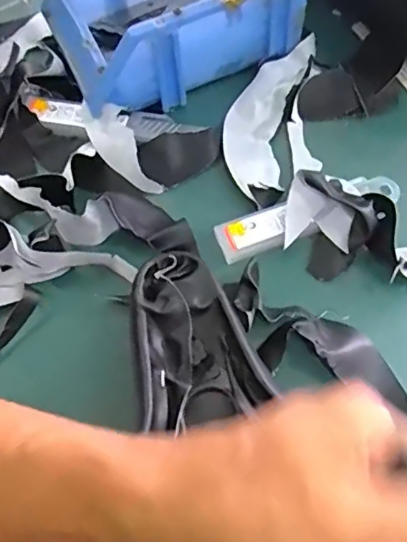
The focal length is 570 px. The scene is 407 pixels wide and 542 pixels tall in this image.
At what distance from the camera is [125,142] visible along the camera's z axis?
0.396 meters

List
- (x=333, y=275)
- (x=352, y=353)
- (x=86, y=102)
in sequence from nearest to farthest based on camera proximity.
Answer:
1. (x=352, y=353)
2. (x=333, y=275)
3. (x=86, y=102)

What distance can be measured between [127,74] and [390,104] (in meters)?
0.194

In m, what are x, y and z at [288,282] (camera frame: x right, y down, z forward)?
(0.053, 0.007, 0.354)

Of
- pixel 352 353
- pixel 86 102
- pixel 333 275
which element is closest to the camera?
pixel 352 353

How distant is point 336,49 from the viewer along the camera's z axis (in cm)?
45.9

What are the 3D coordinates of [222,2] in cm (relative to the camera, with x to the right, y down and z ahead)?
(1.2, -17.5, 36.7)

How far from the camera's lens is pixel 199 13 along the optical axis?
366 mm

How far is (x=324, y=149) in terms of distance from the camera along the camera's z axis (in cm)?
40.7

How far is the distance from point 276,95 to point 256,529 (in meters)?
0.317

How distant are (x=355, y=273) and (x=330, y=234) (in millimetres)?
29

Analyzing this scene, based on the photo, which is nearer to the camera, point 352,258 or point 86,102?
point 352,258

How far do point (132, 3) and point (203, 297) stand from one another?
0.289 meters

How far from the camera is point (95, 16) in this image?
46.4cm

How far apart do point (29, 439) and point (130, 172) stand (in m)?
0.219

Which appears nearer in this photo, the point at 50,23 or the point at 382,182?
the point at 382,182

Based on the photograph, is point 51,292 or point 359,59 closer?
point 51,292

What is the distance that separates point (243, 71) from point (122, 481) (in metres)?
0.330

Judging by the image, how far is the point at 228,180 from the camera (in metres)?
0.392

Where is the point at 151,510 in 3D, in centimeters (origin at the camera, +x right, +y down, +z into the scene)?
(-1.7, 7.9, 19.0)

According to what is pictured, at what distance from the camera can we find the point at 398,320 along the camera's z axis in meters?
0.347

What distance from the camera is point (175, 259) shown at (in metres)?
0.329

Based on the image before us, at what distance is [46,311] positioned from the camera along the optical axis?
359mm
